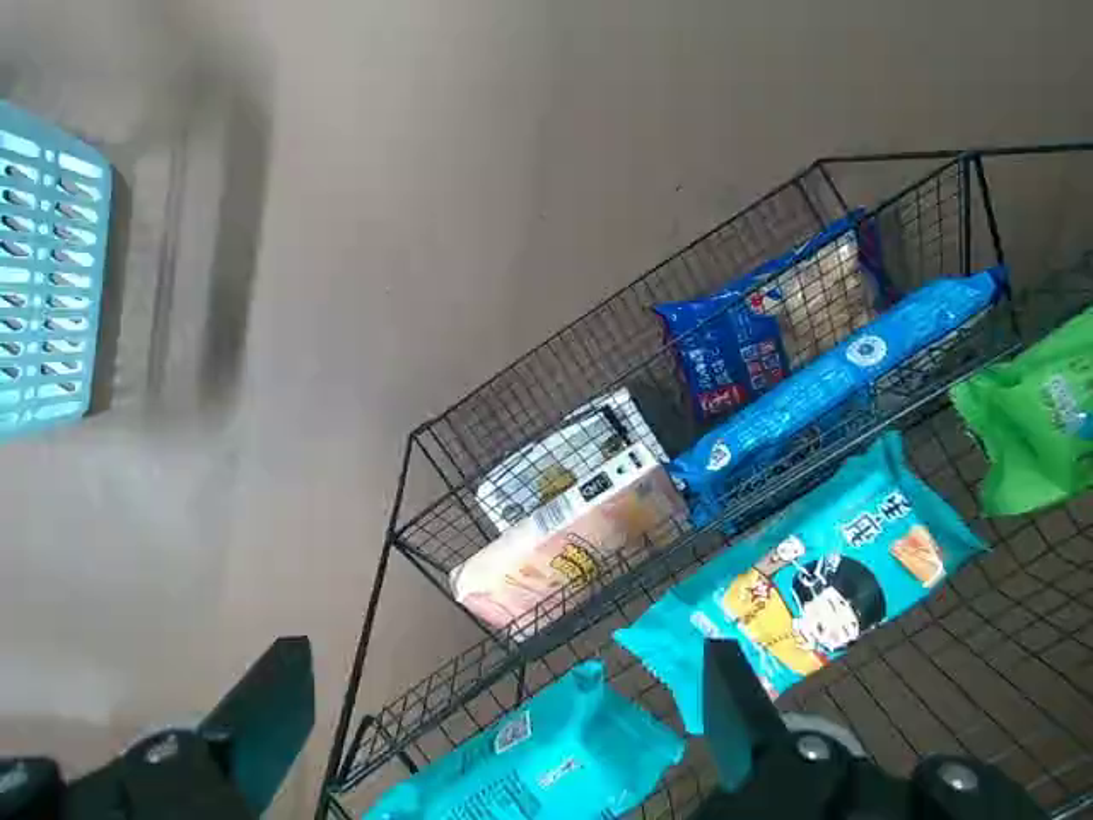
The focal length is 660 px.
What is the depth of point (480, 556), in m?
0.42
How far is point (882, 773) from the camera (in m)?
0.10
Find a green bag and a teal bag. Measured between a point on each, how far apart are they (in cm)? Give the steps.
Green bag: pixel (1027, 405), depth ≈ 21.2 cm
Teal bag: pixel (863, 547), depth ≈ 22.2 cm
Offset in the image plane ≈ 6.8 cm
Depth offset = 22.2 − 21.2 = 1.0 cm
Total distance = √(offset in the image plane² + depth offset²) = √(6.8² + 1.0²) = 6.9 cm
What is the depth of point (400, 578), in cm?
63.2
